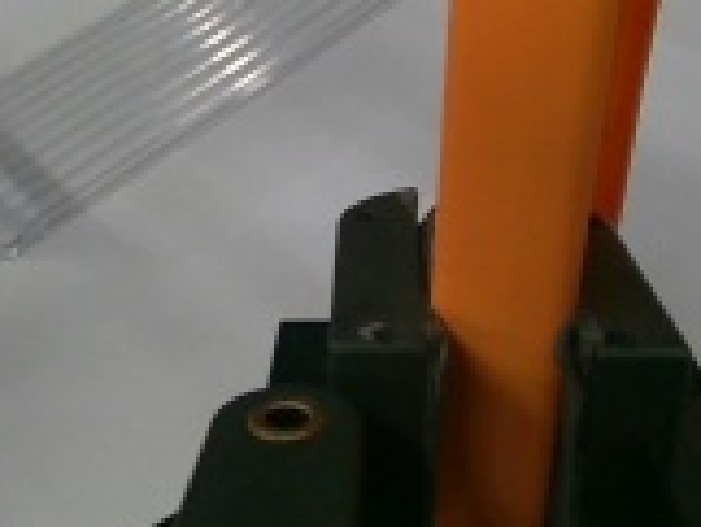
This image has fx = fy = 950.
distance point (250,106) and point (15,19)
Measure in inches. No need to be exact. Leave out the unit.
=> 3
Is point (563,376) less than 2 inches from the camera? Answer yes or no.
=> no
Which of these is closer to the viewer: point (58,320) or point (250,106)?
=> point (58,320)
